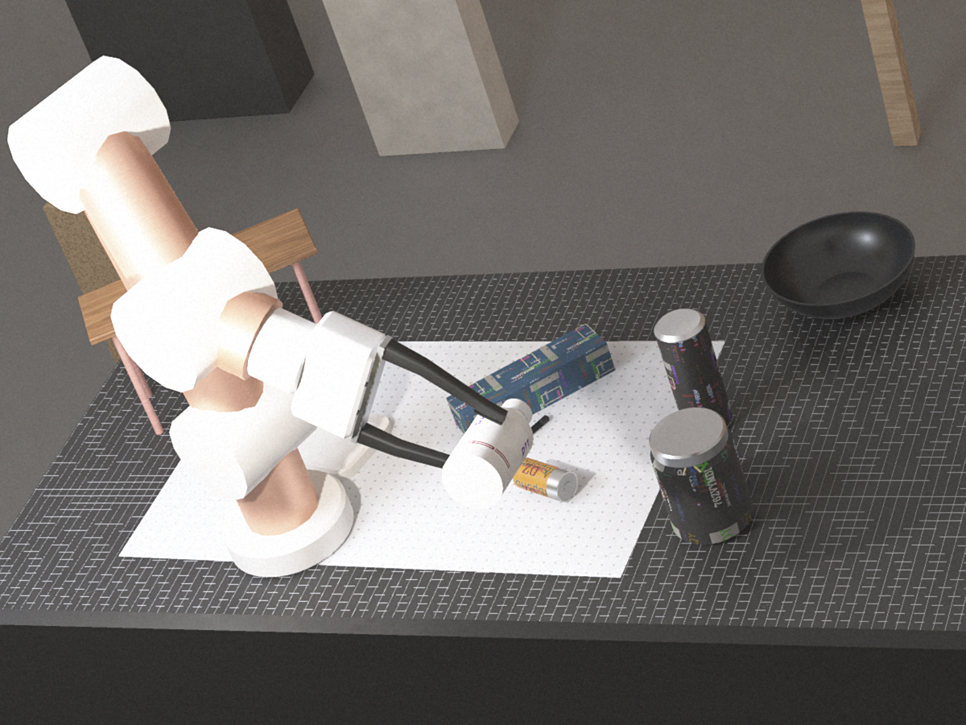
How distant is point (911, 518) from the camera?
7.966 ft

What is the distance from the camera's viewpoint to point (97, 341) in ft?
9.228

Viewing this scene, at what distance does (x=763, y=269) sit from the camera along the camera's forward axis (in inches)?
107.71

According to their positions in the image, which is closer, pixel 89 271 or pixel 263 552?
pixel 263 552

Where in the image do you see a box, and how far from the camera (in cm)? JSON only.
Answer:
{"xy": [542, 374], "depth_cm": 271.3}

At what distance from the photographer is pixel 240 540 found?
8.670 feet

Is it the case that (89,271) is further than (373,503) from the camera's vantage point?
Yes

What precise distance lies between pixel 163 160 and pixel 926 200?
1640mm

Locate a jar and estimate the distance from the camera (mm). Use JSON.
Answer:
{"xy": [700, 476], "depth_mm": 2423}

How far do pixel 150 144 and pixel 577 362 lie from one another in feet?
1.826

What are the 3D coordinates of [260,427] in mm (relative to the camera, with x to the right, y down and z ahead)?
(-224, 65, 2547)

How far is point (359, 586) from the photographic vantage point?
258.4 cm

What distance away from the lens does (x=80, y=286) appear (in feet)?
14.059

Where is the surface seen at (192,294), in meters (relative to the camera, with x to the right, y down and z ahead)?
(-0.263, -0.062, 2.291)

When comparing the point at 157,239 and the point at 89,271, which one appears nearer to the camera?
the point at 157,239

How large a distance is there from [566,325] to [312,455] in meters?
0.323

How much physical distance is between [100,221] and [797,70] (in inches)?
99.34

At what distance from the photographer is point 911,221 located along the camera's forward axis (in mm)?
4192

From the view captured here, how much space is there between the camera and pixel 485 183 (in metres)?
4.672
